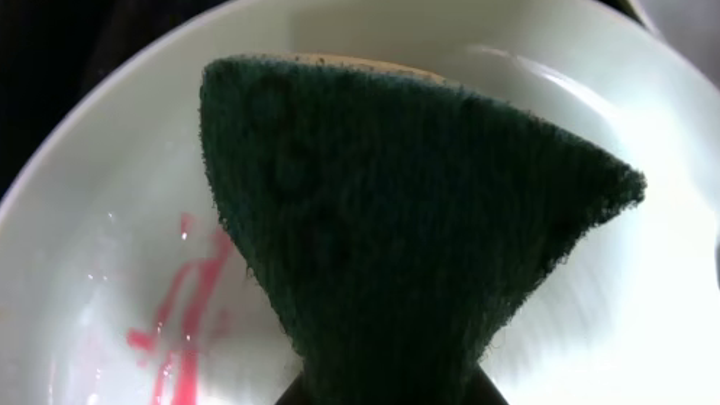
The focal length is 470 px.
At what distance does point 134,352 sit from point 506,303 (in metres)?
0.086

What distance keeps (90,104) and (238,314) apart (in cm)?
5.4

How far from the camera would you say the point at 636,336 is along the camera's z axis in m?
0.115

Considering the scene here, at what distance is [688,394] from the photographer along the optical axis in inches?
4.55

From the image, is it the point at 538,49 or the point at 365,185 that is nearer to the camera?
the point at 365,185

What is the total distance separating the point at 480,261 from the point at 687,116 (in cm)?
7.5

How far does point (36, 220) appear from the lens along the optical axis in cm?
9.9

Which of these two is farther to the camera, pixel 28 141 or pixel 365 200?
pixel 28 141

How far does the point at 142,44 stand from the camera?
0.105 m

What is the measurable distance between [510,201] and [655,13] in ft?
0.261

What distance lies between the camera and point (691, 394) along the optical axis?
11.5 centimetres

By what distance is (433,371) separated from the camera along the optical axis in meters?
0.065

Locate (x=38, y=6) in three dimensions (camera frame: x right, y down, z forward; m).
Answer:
(-0.063, -0.039, 0.096)

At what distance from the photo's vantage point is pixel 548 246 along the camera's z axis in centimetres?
6.4

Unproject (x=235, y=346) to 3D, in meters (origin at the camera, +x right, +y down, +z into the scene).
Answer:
(-0.028, 0.033, 0.111)

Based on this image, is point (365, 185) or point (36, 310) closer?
point (365, 185)

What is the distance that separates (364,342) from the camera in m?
0.065

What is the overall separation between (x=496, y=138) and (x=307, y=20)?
56mm

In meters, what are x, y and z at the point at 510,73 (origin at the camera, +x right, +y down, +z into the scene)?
(0.035, -0.030, 0.107)

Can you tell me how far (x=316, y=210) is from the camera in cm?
6.3

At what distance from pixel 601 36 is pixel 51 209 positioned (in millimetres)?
122
